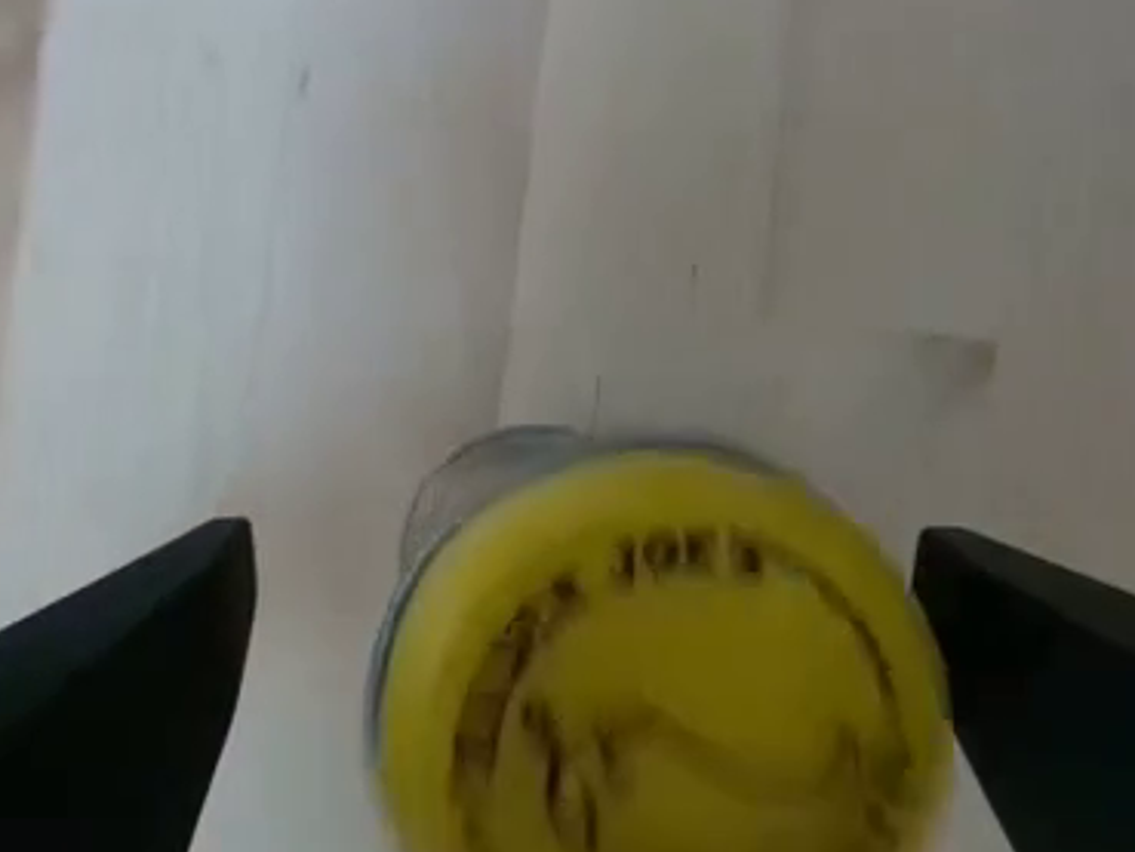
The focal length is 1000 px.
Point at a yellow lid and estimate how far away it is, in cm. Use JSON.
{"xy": [662, 721], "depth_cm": 8.0}
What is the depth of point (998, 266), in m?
0.192
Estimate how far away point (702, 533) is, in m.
0.081
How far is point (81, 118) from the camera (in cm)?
18.4
